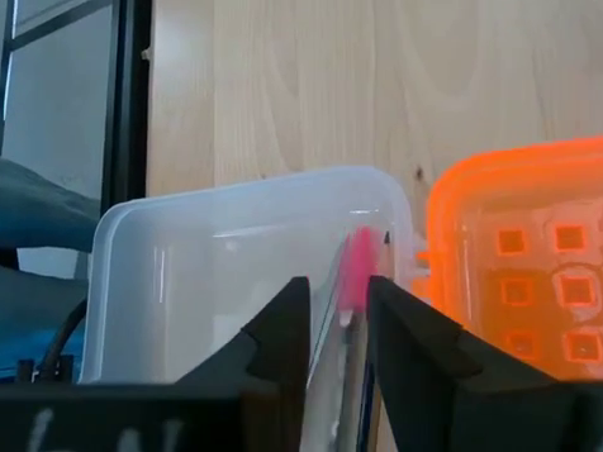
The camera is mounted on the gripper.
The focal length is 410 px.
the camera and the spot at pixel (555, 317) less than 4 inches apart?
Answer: No.
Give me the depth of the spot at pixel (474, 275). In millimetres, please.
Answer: 139 millimetres.
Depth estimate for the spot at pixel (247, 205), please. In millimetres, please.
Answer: 173 millimetres.
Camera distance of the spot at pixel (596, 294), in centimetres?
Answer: 12.4 centimetres.
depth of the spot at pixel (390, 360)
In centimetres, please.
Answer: 9.1 centimetres.
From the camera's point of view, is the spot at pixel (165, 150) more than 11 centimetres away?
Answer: Yes.
